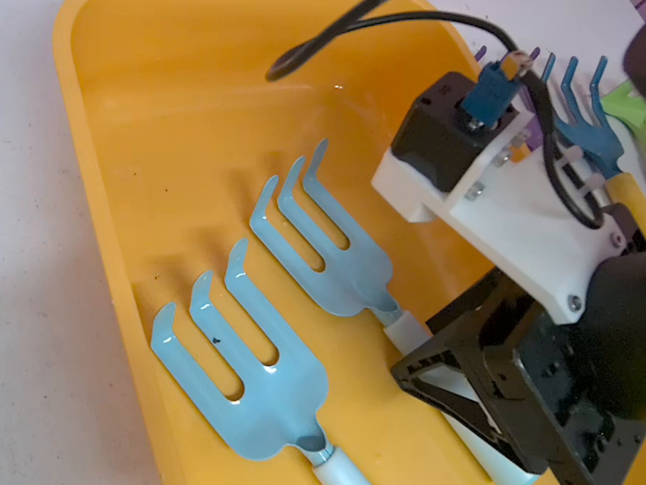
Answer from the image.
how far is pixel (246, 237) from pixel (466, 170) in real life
4.8 inches or so.
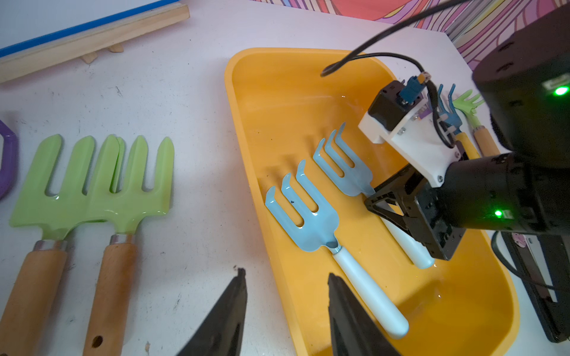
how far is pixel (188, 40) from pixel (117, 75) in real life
4.3 inches or so.
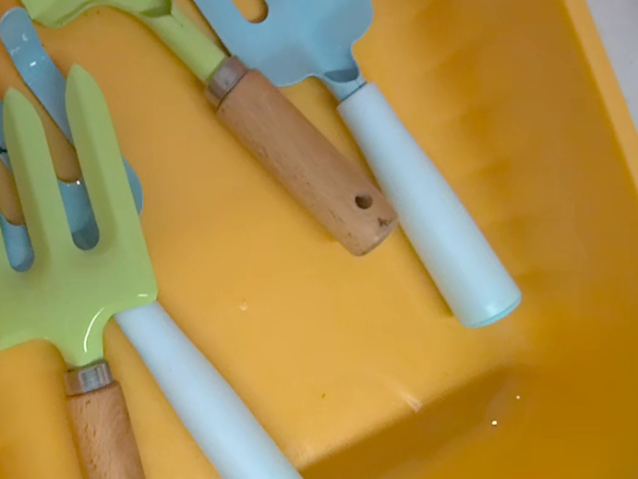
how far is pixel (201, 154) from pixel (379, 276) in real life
3.5 inches or so.
